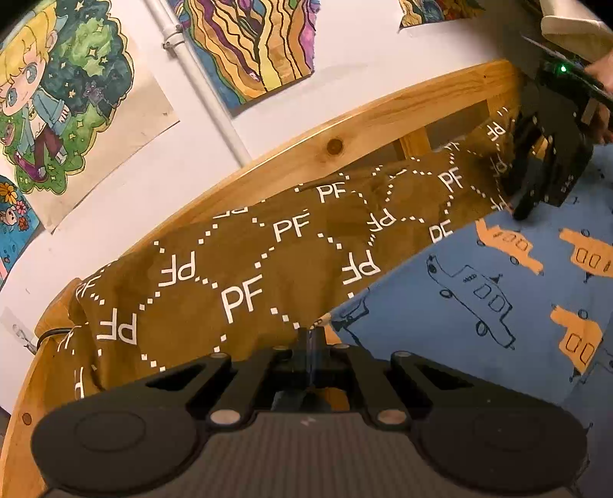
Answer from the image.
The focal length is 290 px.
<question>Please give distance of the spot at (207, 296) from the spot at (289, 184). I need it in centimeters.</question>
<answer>16.7</answer>
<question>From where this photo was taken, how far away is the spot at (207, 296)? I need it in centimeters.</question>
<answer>20.4</answer>
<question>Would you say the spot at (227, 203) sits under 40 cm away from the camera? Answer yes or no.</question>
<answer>Yes</answer>
